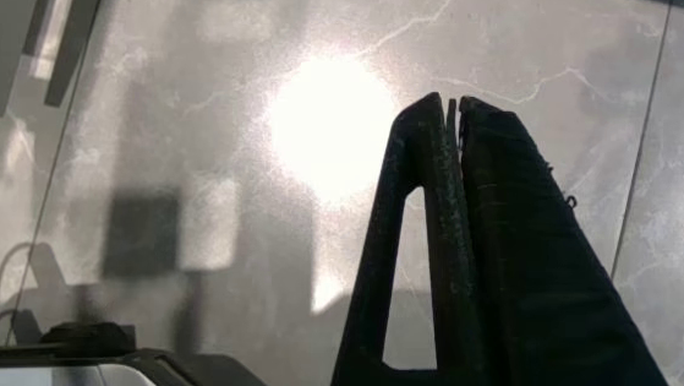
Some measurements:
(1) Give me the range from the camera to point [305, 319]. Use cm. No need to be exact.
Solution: approx. 82 cm
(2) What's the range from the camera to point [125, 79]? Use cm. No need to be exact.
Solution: approx. 84 cm
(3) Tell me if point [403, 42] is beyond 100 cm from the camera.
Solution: no
